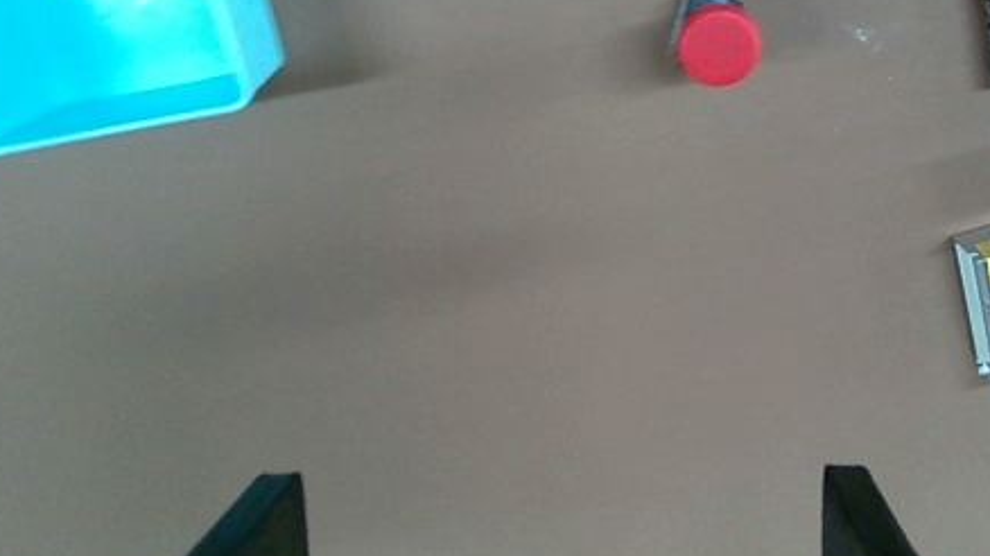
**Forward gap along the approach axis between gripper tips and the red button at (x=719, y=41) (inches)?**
Approximately 10.0 in.

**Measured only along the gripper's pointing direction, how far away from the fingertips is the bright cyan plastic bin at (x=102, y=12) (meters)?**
Around 0.317 m forward.

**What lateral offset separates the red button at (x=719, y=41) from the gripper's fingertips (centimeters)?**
5.4 cm to the right or so.

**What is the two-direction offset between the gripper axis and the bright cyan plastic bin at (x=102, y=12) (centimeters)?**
The gripper should go 27.3 cm to the left and 11.4 cm up.

